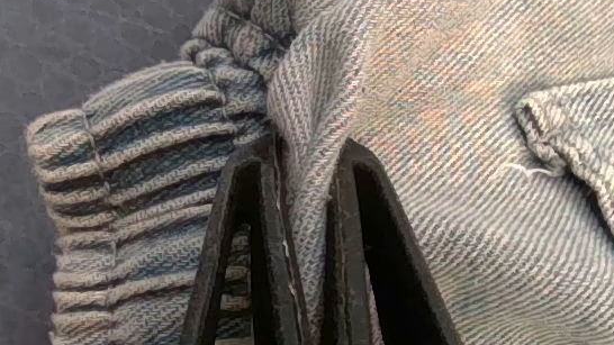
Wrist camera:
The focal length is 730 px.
**Question:** Which of the surface at (551, 74) and the surface at (385, 24) is at the greater distance from the camera? Reply in plain English.
**Answer:** Of the surface at (551, 74) and the surface at (385, 24), the more remote from the camera is the surface at (551, 74).

**Question:** So how far away from us is the surface at (181, 78) in this picture? [centimetres] Reply in plain English.
**Answer:** In camera coordinates, the surface at (181, 78) has a depth of 13.7cm.

**Question:** Estimate depth: the surface at (451, 245). [centimetres] Reply in plain English.
**Answer:** Looking through the camera, the surface at (451, 245) is about 14.0cm away.

**Question:** The surface at (405, 232) is how far from the camera? [centimetres] Reply in plain English.
**Answer:** The camera depth at the surface at (405, 232) is 11.3cm.

**Question:** Report the depth value at the surface at (2, 128). [centimetres] Reply in plain English.
**Answer:** Looking through the camera, the surface at (2, 128) is about 16.0cm away.

**Question:** What's the spatial distance between the surface at (405, 232) and the surface at (181, 78)? [centimetres] Reply in plain English.
**Answer:** The estimated distance from the surface at (181, 78) to the surface at (405, 232) is 5.3cm.

**Question:** From the viewpoint of this shot, is the surface at (34, 2) under 10cm away?
**Answer:** no

**Question:** how far the surface at (2, 128) from the surface at (385, 24)
[centimetres] Reply in plain English.
**Answer:** From the surface at (2, 128) to the surface at (385, 24) it is 8.8cm.

